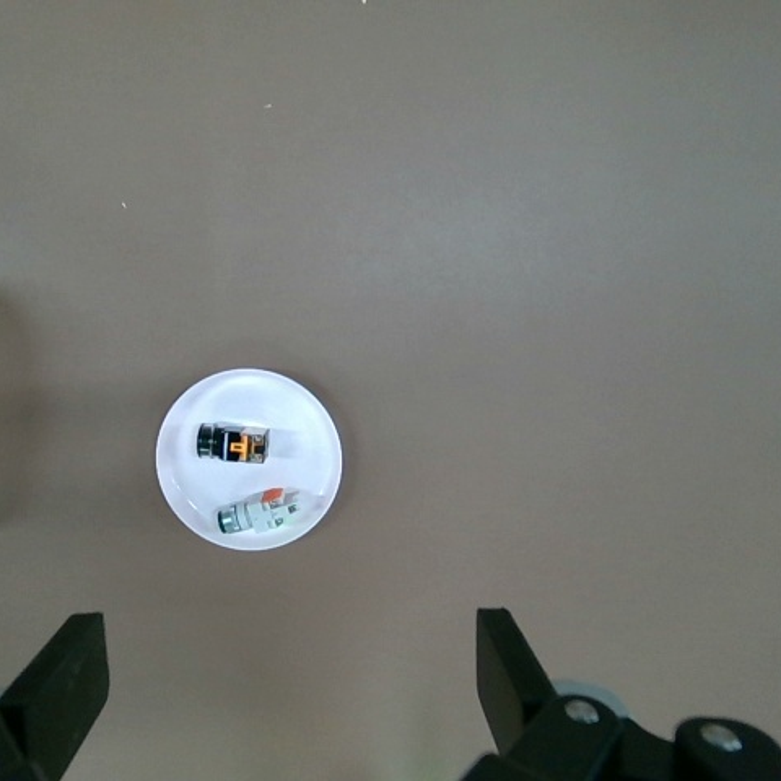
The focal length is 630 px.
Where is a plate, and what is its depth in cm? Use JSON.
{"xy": [243, 397], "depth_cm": 62.3}
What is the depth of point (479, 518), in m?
0.645
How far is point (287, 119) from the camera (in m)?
0.594
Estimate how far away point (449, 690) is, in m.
0.673
